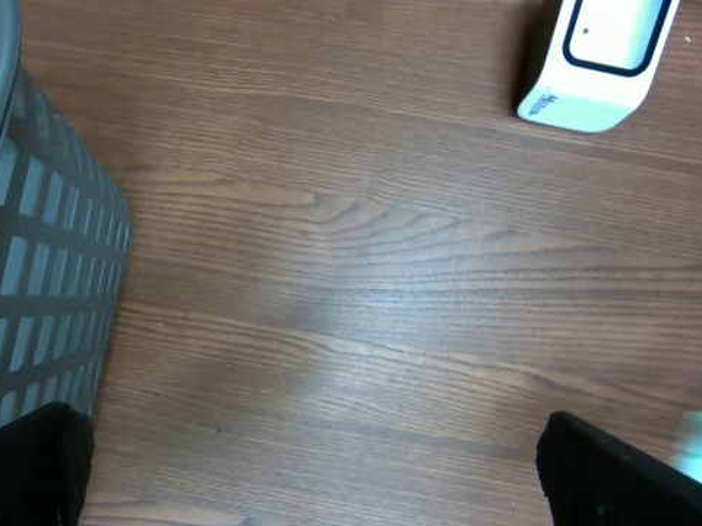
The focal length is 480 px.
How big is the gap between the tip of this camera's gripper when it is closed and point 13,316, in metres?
0.174

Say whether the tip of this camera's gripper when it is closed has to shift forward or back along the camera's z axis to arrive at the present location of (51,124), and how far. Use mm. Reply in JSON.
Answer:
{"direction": "forward", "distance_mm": 116}

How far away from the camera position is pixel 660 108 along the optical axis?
475 millimetres

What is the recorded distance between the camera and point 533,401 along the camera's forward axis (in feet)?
1.417

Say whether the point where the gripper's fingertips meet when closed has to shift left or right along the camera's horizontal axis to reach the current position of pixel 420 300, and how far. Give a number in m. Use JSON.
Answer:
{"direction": "right", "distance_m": 0.069}

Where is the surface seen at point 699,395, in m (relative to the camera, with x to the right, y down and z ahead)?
(0.313, 0.119, 0.451)

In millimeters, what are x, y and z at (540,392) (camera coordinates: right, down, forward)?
(166, 115, 433)

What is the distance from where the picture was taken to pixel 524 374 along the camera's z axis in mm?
433

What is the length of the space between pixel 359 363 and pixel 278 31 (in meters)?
0.313

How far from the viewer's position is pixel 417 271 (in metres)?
0.431

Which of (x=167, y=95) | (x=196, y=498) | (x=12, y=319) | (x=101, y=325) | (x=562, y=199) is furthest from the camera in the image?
(x=562, y=199)

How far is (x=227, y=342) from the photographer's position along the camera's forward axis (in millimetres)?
404

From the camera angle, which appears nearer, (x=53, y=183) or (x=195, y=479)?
(x=53, y=183)

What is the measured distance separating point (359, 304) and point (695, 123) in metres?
0.367

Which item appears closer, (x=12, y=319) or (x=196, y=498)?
(x=12, y=319)

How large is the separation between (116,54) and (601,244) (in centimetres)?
47.9

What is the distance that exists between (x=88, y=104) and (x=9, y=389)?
300mm

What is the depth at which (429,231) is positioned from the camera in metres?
0.436

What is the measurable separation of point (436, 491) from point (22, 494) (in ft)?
1.298

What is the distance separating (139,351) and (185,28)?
297 millimetres

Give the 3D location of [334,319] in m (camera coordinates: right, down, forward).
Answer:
(-0.016, 0.049, 0.417)

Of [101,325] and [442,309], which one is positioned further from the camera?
[442,309]

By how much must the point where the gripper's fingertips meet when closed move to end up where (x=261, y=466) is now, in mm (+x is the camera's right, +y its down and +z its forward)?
(-68, 140, 303)

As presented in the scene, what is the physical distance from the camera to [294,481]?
0.400 metres

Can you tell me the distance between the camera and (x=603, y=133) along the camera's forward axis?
1.528 ft

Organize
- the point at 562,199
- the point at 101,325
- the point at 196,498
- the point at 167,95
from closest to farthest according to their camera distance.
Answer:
the point at 101,325 < the point at 196,498 < the point at 167,95 < the point at 562,199

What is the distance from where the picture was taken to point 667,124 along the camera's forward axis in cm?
47.4
